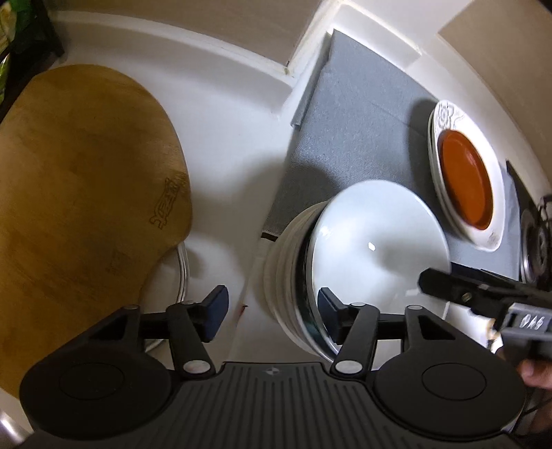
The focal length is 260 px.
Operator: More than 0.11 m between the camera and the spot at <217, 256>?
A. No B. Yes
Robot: B
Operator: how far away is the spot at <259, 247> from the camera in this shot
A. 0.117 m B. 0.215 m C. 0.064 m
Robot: B
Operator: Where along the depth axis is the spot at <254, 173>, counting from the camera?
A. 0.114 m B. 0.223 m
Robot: B
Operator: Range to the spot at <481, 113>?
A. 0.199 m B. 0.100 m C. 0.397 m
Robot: C
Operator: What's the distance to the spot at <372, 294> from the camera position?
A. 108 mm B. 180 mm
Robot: B
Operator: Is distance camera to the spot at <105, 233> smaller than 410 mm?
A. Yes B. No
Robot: A
